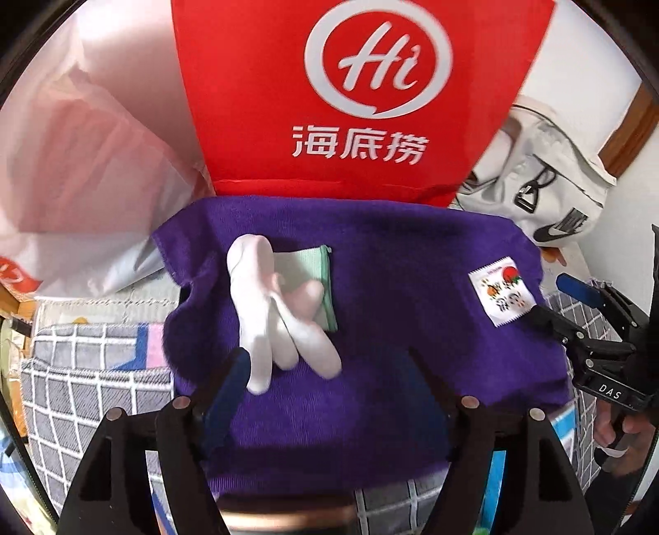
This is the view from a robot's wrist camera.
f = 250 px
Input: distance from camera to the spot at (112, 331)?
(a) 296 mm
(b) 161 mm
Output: (b) 161 mm
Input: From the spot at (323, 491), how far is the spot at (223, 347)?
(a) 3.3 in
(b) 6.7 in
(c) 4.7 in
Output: (c) 4.7 in
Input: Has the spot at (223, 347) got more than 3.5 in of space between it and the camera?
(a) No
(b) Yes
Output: (b) Yes
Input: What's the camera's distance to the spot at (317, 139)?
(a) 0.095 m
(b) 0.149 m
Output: (b) 0.149 m
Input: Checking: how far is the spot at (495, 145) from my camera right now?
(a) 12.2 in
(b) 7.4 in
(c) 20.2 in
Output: (b) 7.4 in
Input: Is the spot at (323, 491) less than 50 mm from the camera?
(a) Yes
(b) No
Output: (b) No
